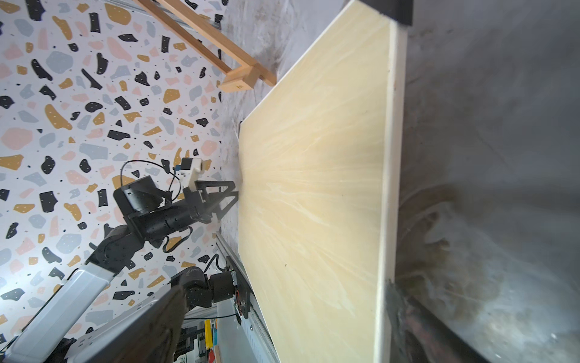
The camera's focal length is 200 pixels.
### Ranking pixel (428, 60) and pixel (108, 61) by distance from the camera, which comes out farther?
pixel (108, 61)

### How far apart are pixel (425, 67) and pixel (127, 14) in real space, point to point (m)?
0.897

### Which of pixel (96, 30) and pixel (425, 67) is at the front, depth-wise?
pixel (425, 67)

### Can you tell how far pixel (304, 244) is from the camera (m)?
0.187

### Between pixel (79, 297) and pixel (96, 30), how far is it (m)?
0.704

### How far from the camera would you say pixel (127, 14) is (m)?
0.651

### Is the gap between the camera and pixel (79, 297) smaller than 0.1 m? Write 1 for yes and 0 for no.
0

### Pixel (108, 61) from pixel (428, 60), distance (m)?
0.870

